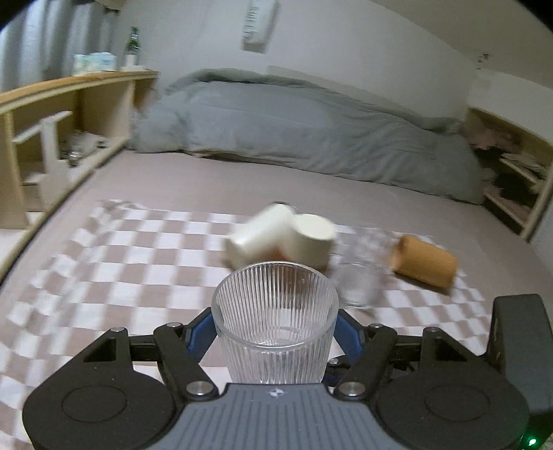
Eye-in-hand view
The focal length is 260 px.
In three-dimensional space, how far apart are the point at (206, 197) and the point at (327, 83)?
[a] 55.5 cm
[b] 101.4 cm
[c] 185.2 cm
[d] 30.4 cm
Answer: [b] 101.4 cm
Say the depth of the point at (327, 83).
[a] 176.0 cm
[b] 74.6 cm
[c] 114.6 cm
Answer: [c] 114.6 cm
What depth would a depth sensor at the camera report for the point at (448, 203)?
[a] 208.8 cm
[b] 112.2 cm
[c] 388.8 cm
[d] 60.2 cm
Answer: [b] 112.2 cm
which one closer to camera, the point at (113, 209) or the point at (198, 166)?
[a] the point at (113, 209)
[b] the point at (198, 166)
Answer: [a] the point at (113, 209)
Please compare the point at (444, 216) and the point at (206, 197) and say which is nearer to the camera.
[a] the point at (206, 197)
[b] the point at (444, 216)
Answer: [a] the point at (206, 197)
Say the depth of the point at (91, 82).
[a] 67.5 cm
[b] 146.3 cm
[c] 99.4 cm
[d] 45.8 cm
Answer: [d] 45.8 cm
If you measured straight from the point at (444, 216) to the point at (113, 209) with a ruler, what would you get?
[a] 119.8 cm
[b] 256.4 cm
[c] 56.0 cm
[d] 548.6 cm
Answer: [a] 119.8 cm
